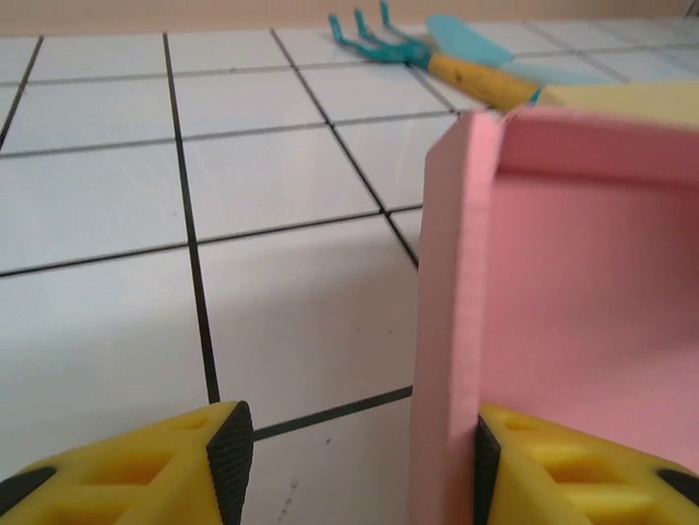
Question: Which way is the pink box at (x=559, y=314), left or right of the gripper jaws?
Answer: Going by the photo, right.

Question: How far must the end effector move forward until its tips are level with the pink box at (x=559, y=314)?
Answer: Approx. 39 mm.

